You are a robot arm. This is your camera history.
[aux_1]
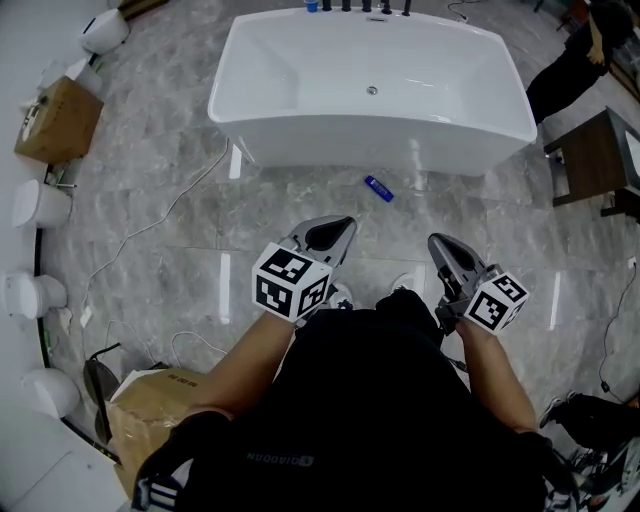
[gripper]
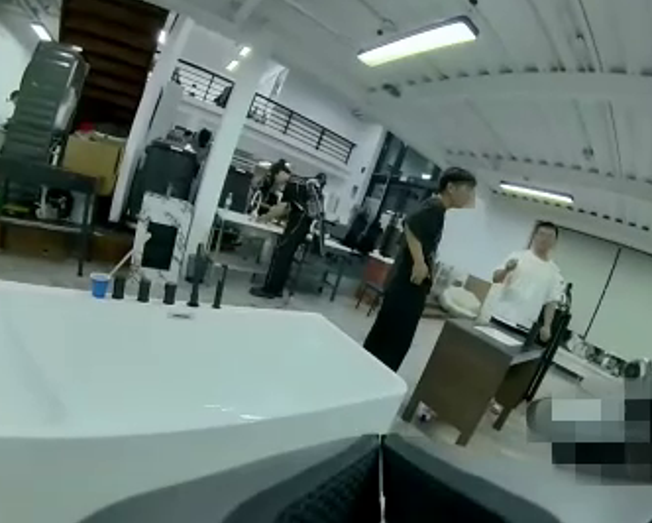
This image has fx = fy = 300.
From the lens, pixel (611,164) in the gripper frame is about 8ft away.
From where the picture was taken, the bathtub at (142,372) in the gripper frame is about 2ft away.
